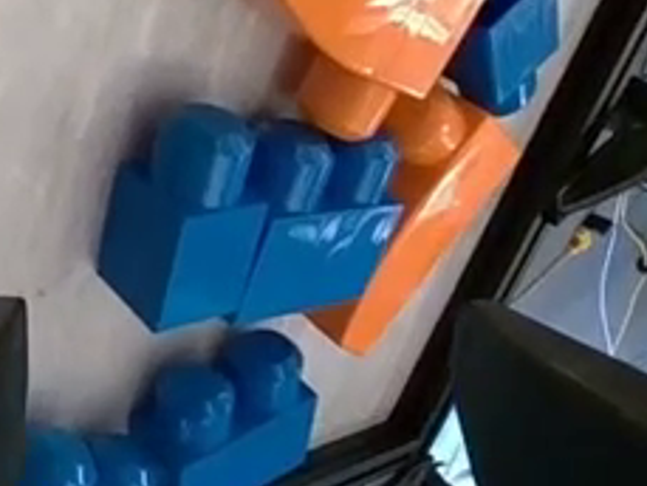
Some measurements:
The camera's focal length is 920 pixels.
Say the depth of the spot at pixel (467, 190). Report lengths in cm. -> 33.3 cm
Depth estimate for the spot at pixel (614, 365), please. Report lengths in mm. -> 92 mm
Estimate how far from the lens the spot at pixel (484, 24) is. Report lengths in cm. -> 28.6 cm
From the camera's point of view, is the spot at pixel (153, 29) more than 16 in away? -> no
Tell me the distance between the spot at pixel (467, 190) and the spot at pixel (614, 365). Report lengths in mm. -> 244 mm
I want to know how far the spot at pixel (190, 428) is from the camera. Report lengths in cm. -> 30.9 cm
